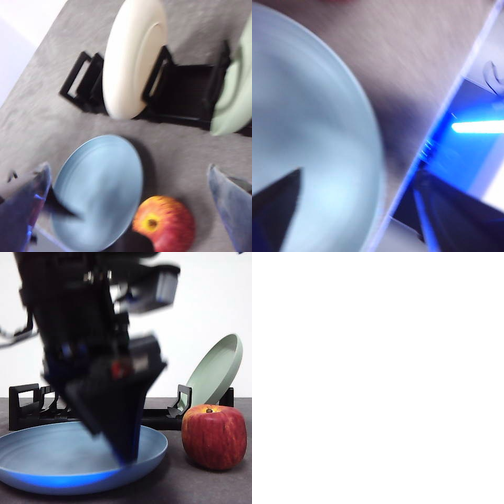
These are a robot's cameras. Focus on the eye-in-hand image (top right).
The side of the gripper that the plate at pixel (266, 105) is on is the left.
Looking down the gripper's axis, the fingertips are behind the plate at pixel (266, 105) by 5.4 centimetres.
